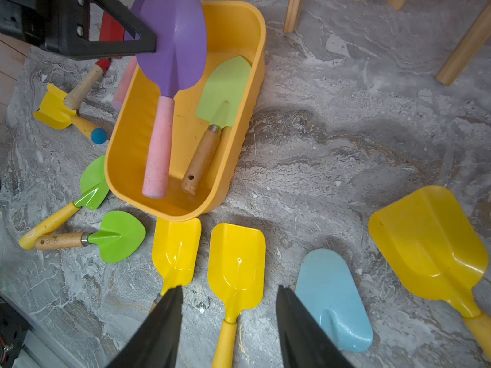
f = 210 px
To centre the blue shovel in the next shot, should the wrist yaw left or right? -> right
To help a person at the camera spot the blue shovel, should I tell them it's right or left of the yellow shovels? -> right
